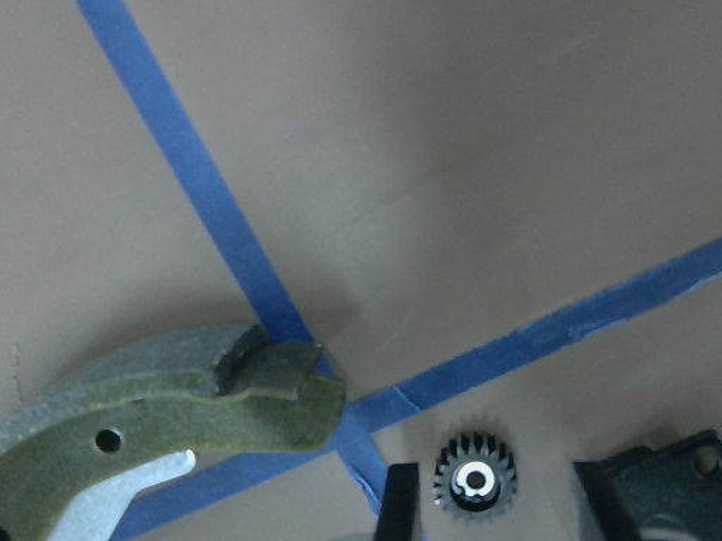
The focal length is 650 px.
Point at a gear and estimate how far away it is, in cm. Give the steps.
Position in the image: (475, 479)
Edges: (475, 433), (475, 519)
Size in the image = 519 - 433 = 86 px
True size ~ 2.2 cm
Depth = focal length * true size / size in the image = 650 * 2.2 / 86 = 16.6 cm
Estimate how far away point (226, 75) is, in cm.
15.5
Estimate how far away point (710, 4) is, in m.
0.151
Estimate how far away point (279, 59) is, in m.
0.154
